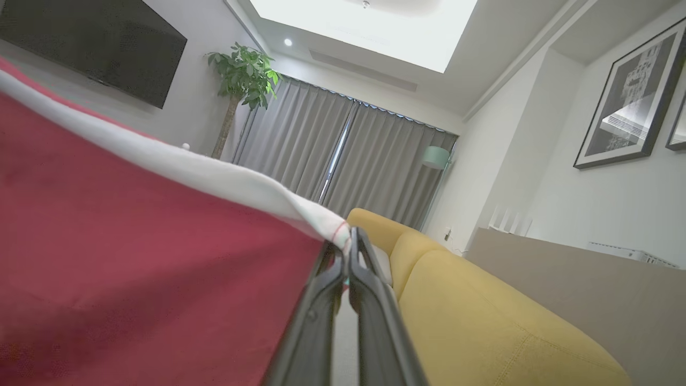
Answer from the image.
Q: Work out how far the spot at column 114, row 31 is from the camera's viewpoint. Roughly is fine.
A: Roughly 71 inches.
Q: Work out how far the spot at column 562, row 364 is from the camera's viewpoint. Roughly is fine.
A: Roughly 19 inches.
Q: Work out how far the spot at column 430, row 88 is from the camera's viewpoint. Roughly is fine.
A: Roughly 126 inches.
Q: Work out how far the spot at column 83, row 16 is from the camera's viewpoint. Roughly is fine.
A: Roughly 63 inches.
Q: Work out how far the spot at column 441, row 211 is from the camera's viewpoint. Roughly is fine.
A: Roughly 111 inches.
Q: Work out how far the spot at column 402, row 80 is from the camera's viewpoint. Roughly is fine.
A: Roughly 129 inches.
